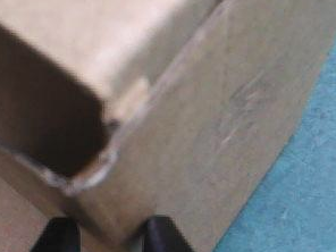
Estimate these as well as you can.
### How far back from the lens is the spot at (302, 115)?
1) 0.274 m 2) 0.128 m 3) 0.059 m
1

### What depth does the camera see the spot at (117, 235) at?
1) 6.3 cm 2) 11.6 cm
2

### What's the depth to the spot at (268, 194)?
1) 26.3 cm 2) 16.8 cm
1

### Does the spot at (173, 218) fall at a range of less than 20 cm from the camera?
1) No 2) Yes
2

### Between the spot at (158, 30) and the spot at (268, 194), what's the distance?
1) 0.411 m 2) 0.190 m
2

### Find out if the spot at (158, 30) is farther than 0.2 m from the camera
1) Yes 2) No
2

